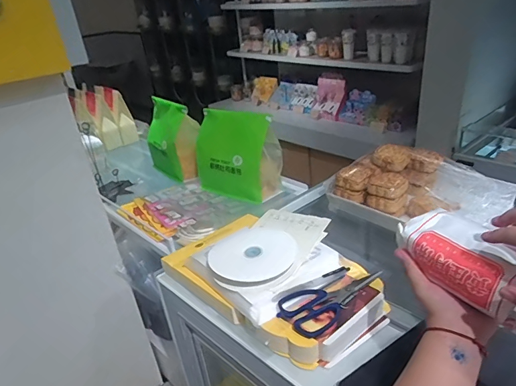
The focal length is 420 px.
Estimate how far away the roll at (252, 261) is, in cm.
67.7
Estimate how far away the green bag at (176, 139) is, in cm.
118.9
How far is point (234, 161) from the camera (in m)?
0.985
